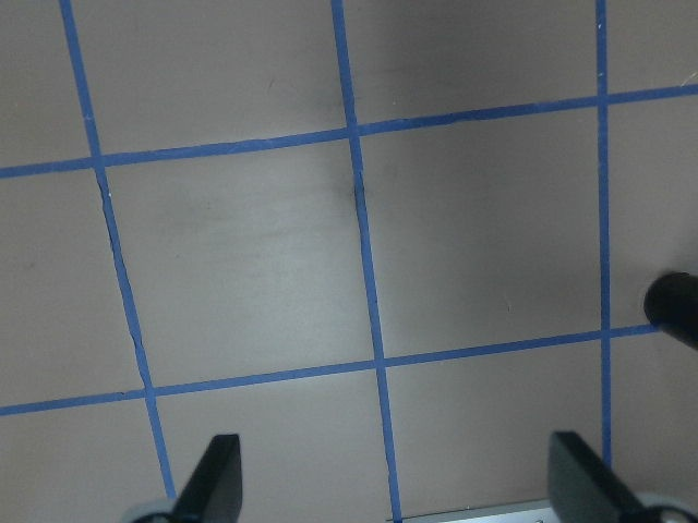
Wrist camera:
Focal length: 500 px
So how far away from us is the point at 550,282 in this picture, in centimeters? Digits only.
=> 51.6
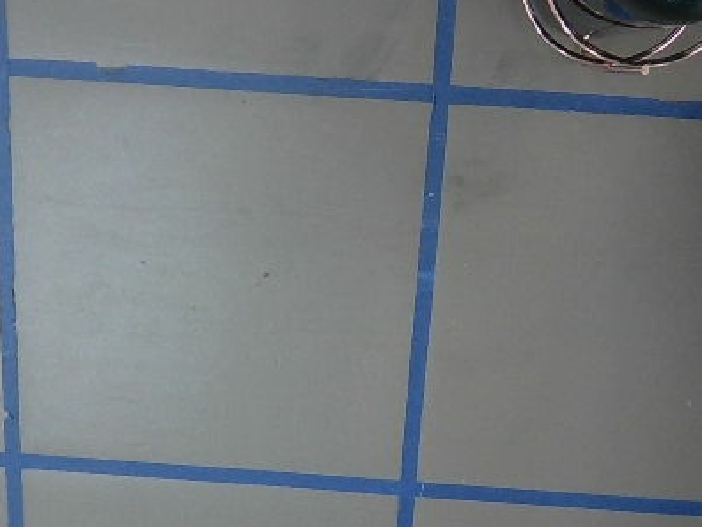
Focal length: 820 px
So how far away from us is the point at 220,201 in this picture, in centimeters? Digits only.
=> 46.7
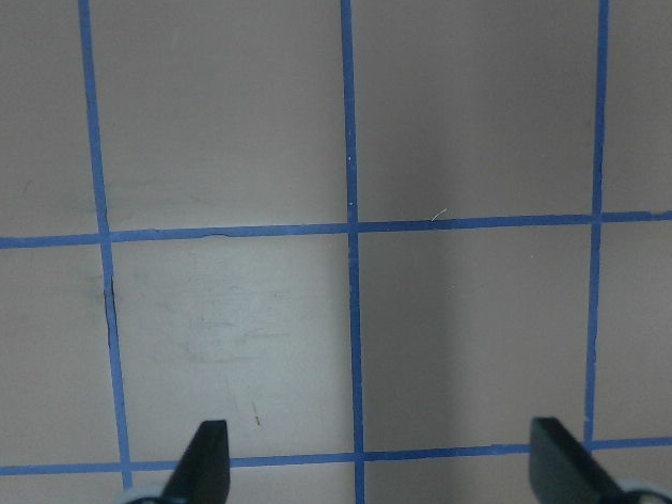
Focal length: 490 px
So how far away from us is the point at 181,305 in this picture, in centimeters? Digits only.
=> 48.8
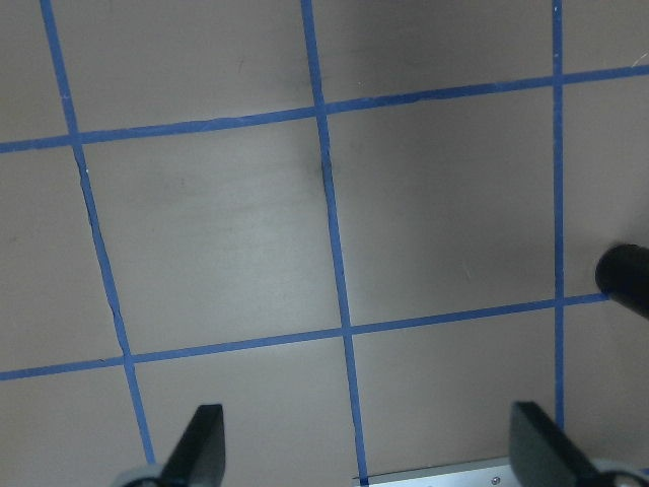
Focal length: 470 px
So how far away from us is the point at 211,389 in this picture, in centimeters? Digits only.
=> 52.5
